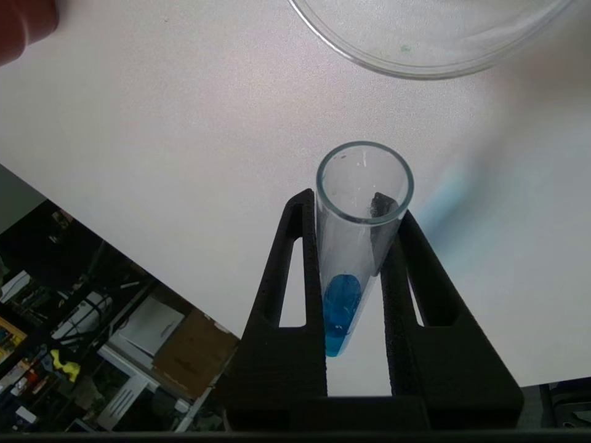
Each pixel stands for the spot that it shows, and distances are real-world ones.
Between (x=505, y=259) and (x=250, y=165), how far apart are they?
5.93 inches

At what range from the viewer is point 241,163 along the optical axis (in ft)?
0.804

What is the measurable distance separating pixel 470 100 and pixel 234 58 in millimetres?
113

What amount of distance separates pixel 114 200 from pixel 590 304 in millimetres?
365

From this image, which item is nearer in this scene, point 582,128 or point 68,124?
point 582,128

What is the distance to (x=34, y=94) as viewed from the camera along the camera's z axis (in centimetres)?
31.3

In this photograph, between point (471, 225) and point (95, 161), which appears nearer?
point (471, 225)

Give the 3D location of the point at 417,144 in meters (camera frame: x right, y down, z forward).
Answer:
(0.055, -0.035, 0.176)

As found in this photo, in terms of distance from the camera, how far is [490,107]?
0.149 meters

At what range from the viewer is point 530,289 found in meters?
0.198

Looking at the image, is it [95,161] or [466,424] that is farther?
[95,161]

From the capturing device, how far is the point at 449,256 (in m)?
0.211

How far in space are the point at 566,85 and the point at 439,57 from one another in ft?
0.180

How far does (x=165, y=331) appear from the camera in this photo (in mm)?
2626

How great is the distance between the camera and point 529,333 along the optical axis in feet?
0.721

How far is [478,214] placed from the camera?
184 mm

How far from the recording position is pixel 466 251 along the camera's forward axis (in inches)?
7.99

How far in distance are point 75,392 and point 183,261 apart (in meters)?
2.917

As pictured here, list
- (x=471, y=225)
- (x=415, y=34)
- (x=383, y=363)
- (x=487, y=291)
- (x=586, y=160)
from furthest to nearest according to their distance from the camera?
(x=383, y=363) → (x=487, y=291) → (x=471, y=225) → (x=586, y=160) → (x=415, y=34)

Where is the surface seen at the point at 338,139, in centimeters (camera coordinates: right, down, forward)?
(2.2, -4.0, 19.7)

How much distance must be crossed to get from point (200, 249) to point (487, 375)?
0.999 feet

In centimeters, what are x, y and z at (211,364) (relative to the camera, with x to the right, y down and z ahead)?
(-49.6, 85.3, 238.9)

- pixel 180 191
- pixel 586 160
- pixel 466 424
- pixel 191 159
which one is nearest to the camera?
pixel 466 424
